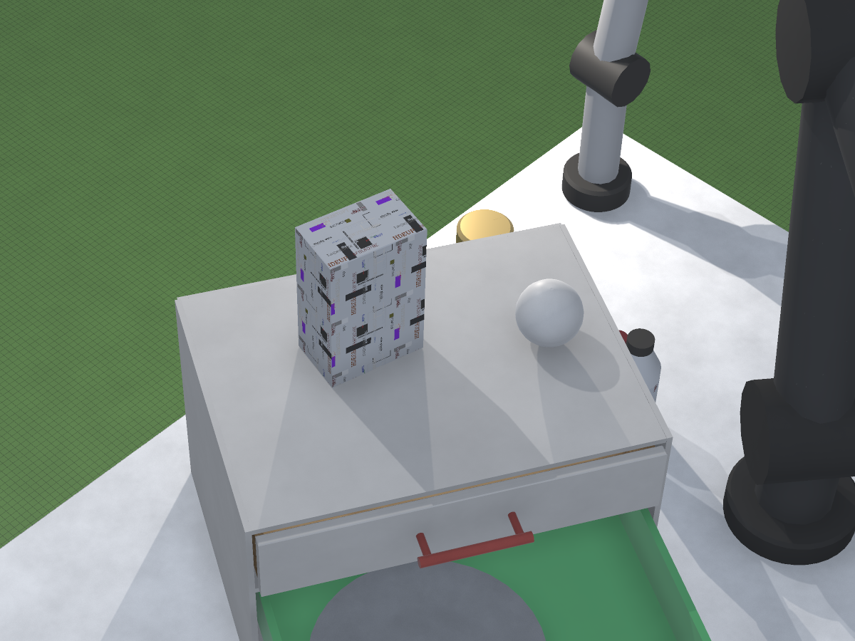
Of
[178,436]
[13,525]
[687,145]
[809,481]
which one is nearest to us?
[809,481]

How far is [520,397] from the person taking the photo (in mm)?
1909

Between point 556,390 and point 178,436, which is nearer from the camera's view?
point 556,390

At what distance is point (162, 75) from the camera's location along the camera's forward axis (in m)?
3.755

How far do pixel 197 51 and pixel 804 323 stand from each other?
6.857 feet

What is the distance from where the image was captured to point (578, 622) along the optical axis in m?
1.938

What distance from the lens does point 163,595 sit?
81.36 inches

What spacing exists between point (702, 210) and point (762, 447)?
53.6 cm

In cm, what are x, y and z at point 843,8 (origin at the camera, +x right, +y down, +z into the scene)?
(37.1, -27.8, 177.4)

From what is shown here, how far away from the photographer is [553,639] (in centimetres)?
192.4

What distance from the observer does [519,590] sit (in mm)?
1964

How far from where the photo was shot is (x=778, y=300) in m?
2.386

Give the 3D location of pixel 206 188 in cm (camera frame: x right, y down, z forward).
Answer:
(-39.3, -23.5, 354.2)

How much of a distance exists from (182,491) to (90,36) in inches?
73.28

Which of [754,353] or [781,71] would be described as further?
[754,353]

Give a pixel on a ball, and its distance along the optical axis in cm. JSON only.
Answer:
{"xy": [549, 313], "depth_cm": 190.8}

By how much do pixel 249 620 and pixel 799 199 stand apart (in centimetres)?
66.0

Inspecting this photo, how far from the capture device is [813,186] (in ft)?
6.152
